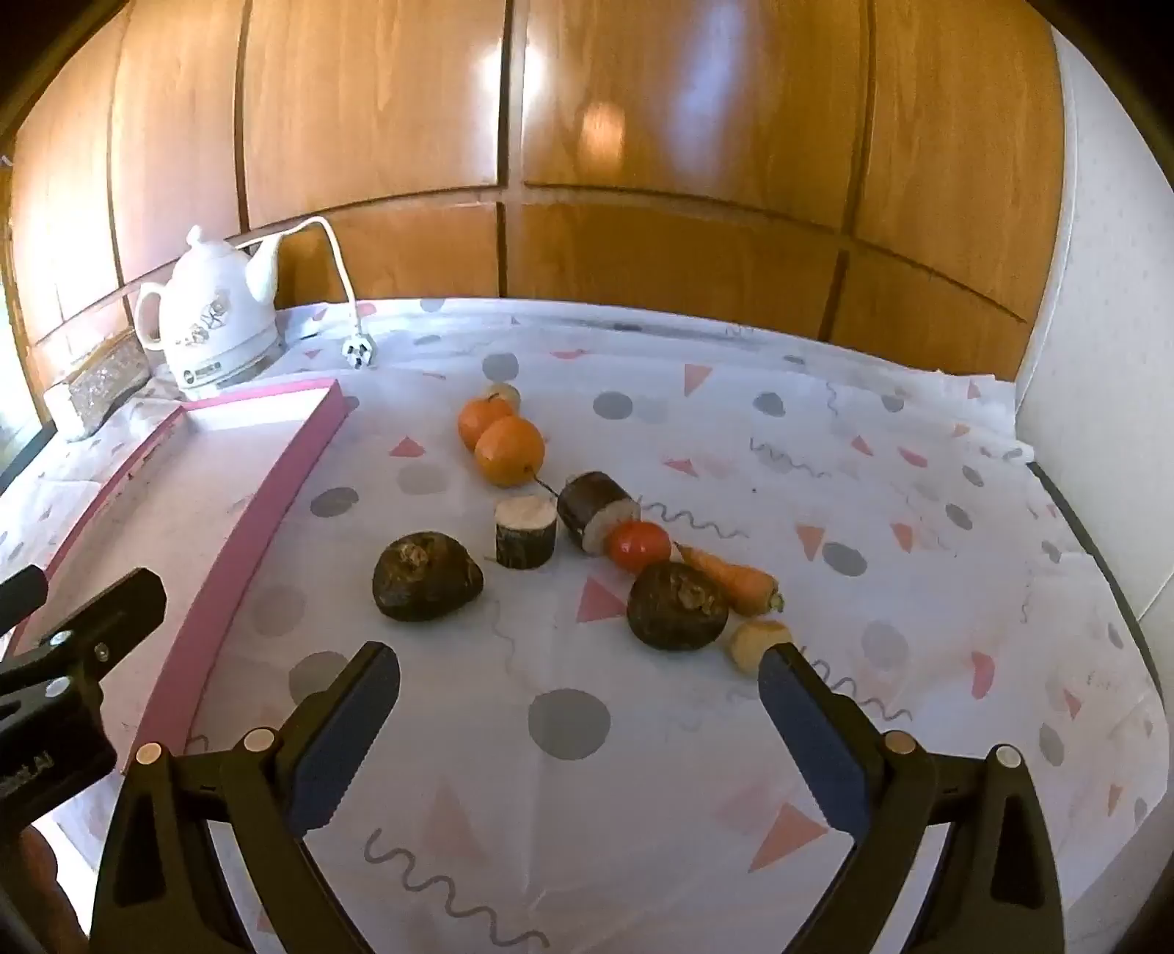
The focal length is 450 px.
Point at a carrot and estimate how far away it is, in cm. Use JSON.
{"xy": [752, 591], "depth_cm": 19.7}
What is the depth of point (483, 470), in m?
0.256
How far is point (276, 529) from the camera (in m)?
0.219
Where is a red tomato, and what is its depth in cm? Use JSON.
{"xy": [637, 544], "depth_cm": 21.0}
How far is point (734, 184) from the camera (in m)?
0.364
